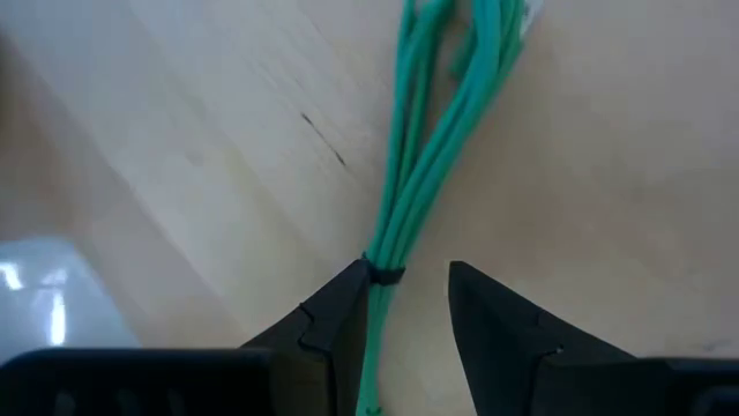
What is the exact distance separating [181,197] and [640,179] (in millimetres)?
153

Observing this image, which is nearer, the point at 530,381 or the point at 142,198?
the point at 530,381

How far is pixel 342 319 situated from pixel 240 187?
8.4 centimetres

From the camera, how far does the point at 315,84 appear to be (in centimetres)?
12.1

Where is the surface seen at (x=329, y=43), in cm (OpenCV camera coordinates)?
(-1.4, -5.3, 11.7)

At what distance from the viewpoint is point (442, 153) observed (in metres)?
0.106

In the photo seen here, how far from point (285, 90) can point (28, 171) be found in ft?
0.412

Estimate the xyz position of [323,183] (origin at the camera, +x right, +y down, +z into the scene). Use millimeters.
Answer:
(-17, -10, 127)

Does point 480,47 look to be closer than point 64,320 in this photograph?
Yes

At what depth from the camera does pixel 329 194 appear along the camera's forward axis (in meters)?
0.128

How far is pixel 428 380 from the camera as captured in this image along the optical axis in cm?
13.3

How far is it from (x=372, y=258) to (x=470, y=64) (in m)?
0.064

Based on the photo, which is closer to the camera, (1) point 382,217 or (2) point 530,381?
(2) point 530,381

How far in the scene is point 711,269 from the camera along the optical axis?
0.105m

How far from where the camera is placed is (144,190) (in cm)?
14.6

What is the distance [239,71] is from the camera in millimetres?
126

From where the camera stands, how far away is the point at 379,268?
0.120m
